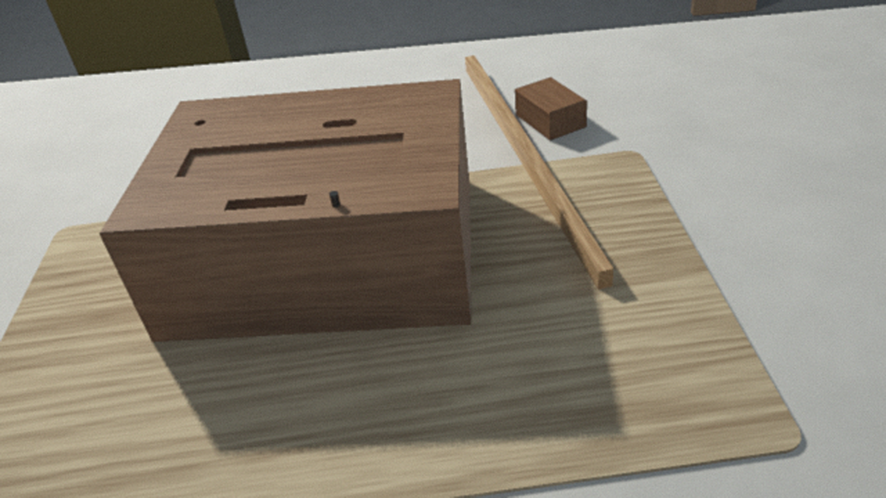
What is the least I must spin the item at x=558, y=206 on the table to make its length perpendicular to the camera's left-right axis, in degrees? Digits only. 9
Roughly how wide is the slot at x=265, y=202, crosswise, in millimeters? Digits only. 9
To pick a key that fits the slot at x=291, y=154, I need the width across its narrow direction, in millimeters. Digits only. 29
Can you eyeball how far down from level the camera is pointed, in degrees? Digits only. 39
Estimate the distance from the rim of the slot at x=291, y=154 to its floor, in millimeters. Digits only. 4
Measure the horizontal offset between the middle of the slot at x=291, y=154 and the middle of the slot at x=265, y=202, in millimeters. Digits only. 45
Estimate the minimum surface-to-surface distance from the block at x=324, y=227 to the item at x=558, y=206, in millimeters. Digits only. 40
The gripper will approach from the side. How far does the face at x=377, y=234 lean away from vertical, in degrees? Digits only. 0
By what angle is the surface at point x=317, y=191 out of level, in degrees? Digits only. 0
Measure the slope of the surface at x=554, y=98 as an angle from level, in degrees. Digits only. 0
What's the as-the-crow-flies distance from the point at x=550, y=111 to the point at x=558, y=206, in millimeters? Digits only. 104
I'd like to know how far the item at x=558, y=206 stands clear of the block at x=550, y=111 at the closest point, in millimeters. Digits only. 9
